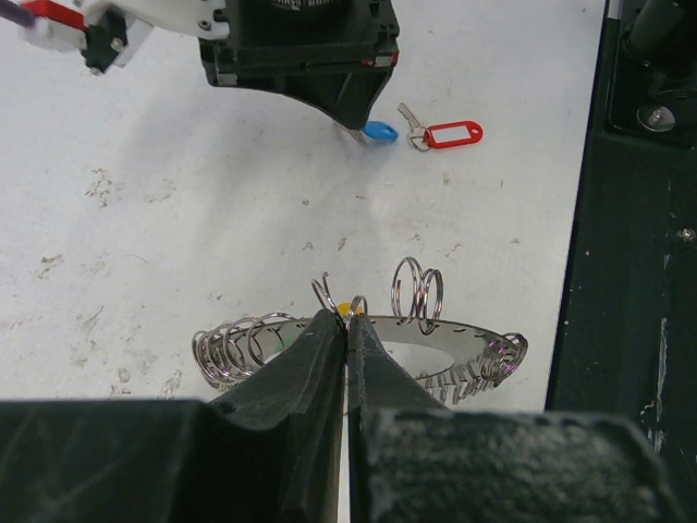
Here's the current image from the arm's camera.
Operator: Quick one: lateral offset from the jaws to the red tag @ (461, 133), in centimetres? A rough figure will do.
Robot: 8 cm to the right.
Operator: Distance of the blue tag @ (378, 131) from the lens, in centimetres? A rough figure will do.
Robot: About 37 cm.
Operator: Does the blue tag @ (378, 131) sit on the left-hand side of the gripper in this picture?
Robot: No.
